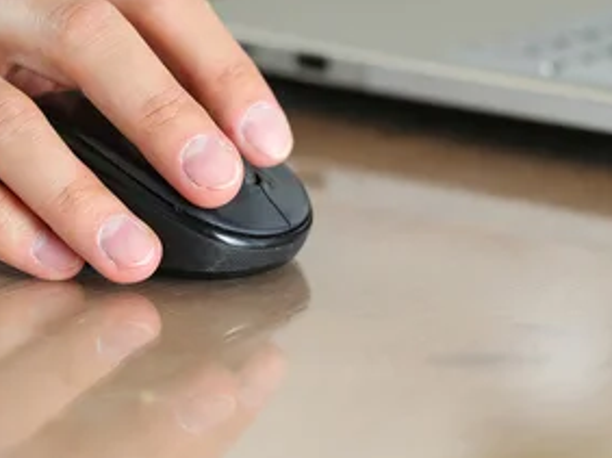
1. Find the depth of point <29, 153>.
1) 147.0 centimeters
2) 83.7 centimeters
2
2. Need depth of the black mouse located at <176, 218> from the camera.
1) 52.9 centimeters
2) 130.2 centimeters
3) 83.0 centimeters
3
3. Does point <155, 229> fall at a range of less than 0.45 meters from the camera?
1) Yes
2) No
2
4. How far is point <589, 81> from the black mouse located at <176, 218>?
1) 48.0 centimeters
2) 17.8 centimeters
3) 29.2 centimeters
2
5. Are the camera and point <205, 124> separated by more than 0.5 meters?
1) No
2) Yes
2
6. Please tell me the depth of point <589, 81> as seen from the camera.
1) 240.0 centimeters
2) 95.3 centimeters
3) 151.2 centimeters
2
